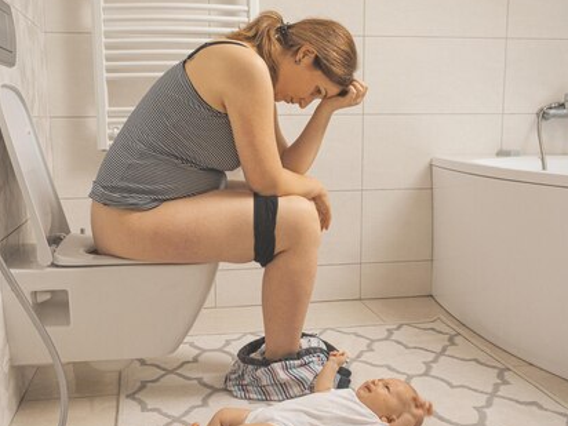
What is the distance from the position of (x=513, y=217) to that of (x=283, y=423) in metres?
0.95

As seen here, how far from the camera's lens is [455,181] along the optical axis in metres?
2.08

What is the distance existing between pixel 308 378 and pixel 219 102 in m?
0.66

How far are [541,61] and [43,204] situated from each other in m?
1.83

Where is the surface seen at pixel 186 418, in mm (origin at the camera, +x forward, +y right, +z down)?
(1383, -221, 466)

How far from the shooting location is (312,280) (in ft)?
4.71

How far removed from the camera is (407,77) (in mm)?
2218

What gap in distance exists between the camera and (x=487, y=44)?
7.43 ft

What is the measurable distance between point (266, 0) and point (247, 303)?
3.44ft

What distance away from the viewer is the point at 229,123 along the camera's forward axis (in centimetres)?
137

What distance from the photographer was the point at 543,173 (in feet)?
5.39

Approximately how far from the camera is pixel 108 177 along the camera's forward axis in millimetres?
1378

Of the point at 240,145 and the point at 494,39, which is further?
the point at 494,39

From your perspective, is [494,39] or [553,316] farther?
[494,39]

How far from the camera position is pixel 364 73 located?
218 cm

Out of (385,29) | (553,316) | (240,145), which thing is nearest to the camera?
(240,145)

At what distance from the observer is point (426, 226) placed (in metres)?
2.32

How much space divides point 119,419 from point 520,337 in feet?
3.64

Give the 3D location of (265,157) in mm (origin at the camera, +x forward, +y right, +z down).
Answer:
(1356, -41, -121)

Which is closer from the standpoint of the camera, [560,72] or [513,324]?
[513,324]

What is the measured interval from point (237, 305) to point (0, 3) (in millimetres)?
1249

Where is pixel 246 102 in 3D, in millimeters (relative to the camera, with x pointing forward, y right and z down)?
(1305, -81, -233)

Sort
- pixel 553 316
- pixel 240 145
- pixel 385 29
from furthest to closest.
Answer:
pixel 385 29 → pixel 553 316 → pixel 240 145
